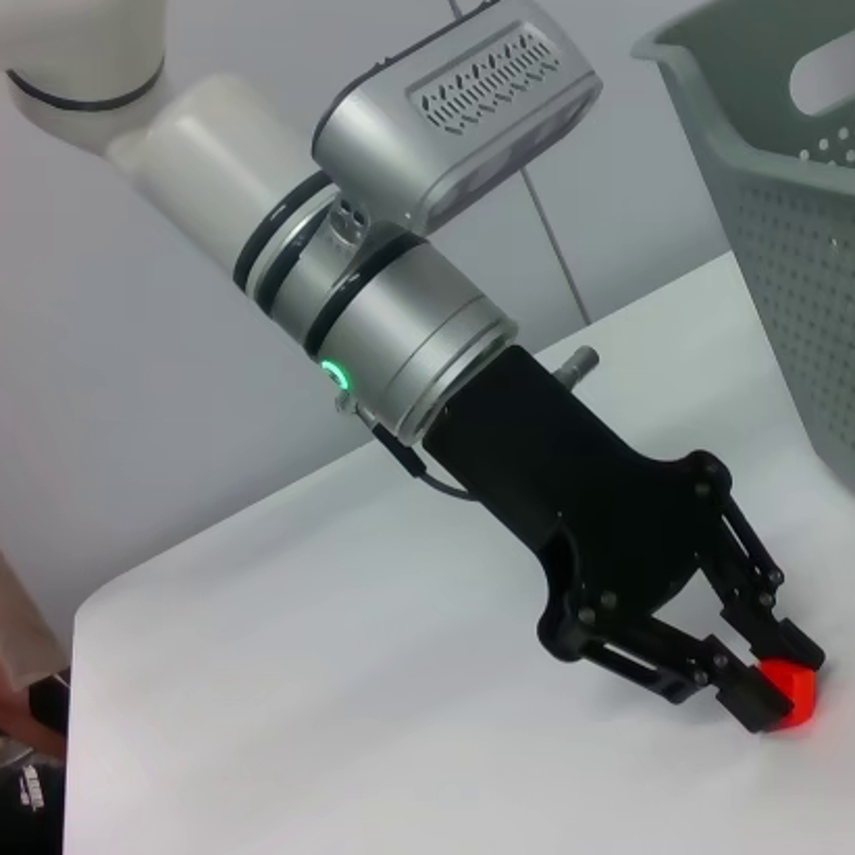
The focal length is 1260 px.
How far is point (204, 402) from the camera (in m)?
0.790
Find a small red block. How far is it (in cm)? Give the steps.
Position in the image: (791, 693)
Edge pixels: (784, 661), (803, 722)
Span in pixels = sqrt((803 - 784)^2 + (722 - 661)^2) = 64 px
Real span ≈ 2.0 cm
Distance = focal length * real span / span in pixels = 1260 * 2.0 / 64 = 39.4 cm
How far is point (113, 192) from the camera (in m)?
0.745
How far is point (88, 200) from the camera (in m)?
0.742
